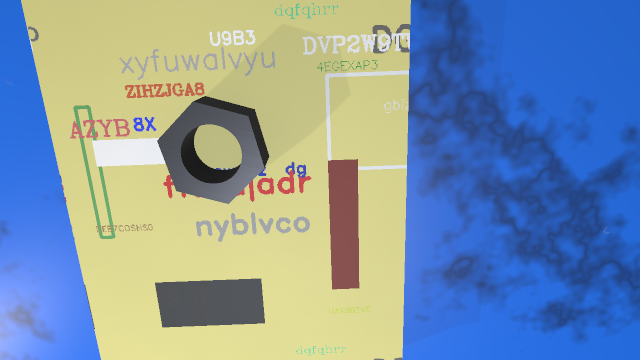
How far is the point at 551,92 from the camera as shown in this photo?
217 millimetres

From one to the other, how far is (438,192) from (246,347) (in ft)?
0.429

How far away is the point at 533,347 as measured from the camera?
0.262 metres

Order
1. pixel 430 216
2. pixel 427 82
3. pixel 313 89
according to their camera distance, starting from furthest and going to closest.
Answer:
1. pixel 430 216
2. pixel 427 82
3. pixel 313 89

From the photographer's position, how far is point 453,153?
0.226 metres

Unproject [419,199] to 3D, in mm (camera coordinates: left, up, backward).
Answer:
(-54, -10, -233)

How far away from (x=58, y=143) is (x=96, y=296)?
0.079m

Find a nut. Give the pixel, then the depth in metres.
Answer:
(193,167), 0.186 metres

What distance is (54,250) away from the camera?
23.9cm

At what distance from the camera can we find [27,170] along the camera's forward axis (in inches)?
8.88

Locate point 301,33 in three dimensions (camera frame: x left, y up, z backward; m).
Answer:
(0.008, 0.062, -0.182)

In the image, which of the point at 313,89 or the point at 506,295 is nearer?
the point at 313,89

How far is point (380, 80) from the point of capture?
0.619ft

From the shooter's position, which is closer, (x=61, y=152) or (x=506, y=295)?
(x=61, y=152)

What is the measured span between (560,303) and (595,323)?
27 mm

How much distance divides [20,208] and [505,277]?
0.270m

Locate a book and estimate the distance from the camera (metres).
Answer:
(287, 227), 0.208 metres

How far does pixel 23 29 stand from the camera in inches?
8.08

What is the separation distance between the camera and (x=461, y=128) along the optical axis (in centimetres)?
22.2
